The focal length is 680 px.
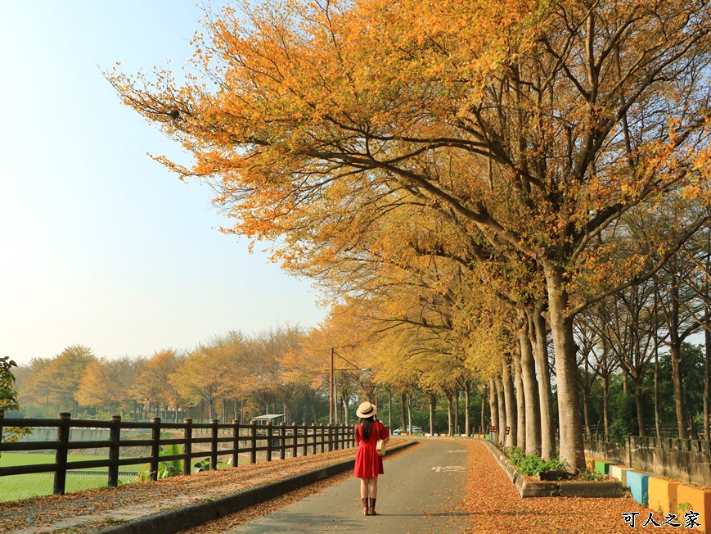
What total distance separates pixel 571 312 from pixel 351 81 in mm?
7377

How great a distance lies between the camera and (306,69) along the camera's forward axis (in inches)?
479

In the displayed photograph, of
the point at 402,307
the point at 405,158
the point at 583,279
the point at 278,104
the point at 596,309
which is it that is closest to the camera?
the point at 278,104

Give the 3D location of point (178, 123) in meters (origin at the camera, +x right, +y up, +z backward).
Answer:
(-3.29, 2.67, -12.61)

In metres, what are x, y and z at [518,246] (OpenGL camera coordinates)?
(3.73, 0.48, -15.80)

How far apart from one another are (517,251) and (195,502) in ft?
37.9

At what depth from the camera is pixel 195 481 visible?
524 inches

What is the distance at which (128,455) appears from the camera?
178ft

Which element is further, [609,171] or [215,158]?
[609,171]

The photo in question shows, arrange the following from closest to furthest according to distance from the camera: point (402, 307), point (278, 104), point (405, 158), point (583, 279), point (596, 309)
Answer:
point (278, 104), point (405, 158), point (583, 279), point (402, 307), point (596, 309)

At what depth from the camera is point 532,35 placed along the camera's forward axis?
37.2 feet

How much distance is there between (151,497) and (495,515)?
5265 millimetres

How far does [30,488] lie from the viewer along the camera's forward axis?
25503 mm

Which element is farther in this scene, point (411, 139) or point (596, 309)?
point (596, 309)

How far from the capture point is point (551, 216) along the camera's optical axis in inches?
597

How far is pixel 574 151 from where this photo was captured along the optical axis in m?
17.5

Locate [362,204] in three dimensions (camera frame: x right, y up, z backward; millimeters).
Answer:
(172, 1680, -18352)

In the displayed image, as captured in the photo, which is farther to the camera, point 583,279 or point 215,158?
point 583,279

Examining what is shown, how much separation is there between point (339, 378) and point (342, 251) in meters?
52.0

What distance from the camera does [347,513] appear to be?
1061cm

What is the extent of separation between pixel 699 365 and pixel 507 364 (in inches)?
1400

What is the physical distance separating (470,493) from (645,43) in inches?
392

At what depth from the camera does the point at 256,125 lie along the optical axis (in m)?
11.9
